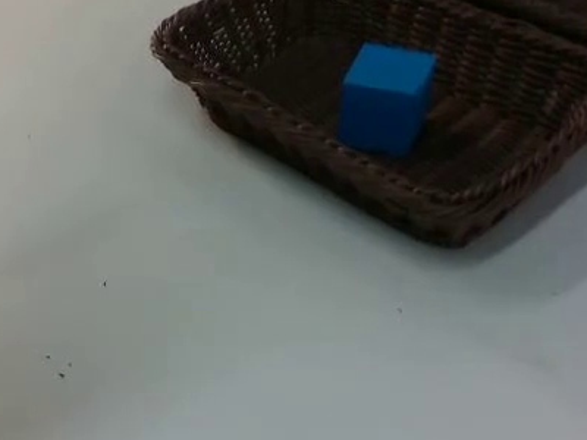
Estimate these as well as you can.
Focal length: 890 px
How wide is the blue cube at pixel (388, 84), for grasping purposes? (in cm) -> 6.0
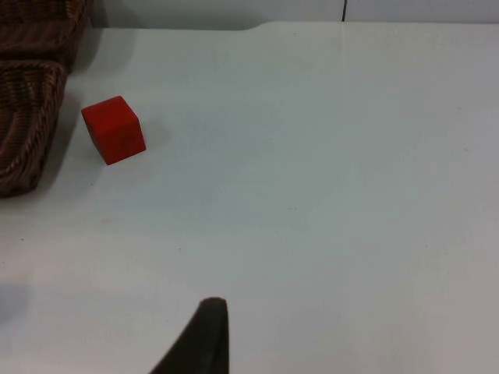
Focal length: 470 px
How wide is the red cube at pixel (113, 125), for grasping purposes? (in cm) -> 5.4
